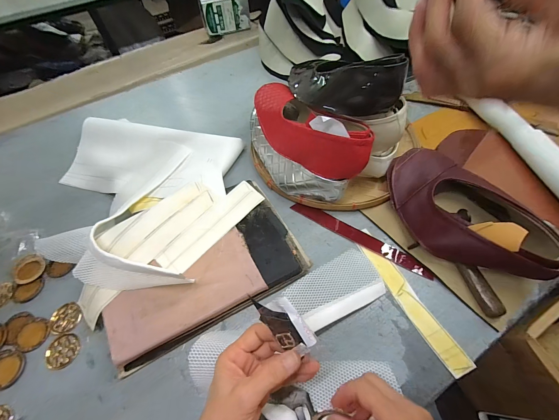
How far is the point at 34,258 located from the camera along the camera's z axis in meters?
0.458

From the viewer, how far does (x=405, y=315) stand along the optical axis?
393 mm

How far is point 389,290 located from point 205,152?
1.411 ft

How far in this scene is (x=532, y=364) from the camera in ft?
1.136

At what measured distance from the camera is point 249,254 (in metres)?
0.413

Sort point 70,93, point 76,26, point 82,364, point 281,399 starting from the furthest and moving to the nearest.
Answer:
1. point 76,26
2. point 70,93
3. point 82,364
4. point 281,399

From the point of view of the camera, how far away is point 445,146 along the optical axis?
22.12 inches

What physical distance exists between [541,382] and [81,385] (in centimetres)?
61.4

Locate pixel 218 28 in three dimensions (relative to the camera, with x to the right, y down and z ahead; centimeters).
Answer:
(-30.5, -90.7, 130.9)

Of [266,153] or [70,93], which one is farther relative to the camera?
[70,93]

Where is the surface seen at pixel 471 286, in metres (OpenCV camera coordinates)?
(0.295, 0.117, 0.400)

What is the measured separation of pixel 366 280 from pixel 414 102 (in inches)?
20.59

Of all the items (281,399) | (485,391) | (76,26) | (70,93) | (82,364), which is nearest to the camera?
(281,399)

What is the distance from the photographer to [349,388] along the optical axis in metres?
0.277

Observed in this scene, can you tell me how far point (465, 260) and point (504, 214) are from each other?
12.7cm

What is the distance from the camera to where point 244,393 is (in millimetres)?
242

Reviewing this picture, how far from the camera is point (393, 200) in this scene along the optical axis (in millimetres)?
482

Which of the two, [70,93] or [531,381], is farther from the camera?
[70,93]

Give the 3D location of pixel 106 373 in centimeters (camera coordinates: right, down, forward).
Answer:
(-24.2, 22.8, 36.5)

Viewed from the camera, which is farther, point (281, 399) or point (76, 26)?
point (76, 26)

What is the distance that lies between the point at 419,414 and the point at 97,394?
0.396m

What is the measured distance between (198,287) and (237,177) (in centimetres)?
24.3

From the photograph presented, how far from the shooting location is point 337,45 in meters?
0.739
